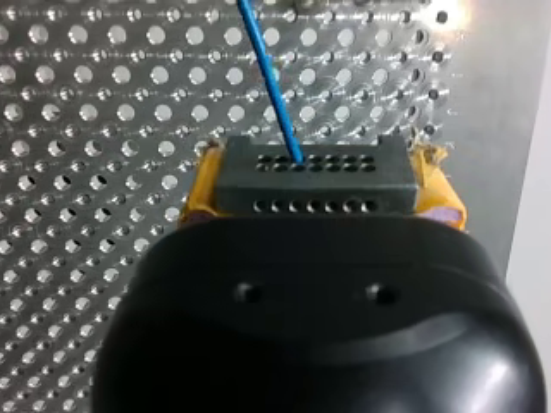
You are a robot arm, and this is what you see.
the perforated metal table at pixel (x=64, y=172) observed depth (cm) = 30.2
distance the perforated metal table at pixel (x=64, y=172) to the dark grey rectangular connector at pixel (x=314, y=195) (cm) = 23.2
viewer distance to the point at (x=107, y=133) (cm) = 29.5
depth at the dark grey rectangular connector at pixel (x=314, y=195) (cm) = 10.9
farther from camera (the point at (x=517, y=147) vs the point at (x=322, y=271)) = point at (x=517, y=147)
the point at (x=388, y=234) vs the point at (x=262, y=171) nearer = point at (x=388, y=234)
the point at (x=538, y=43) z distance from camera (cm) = 28.0
